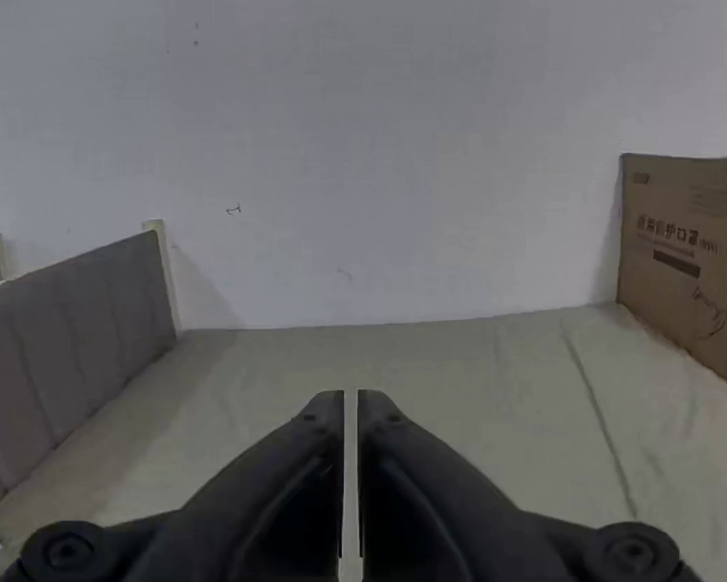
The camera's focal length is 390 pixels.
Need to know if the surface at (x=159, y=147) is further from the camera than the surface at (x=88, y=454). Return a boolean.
true
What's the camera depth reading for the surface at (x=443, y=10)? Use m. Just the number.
0.917
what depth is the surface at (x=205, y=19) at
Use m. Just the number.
0.942
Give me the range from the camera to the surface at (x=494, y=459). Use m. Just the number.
0.630
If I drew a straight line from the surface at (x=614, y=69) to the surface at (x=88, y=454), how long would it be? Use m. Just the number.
1.714
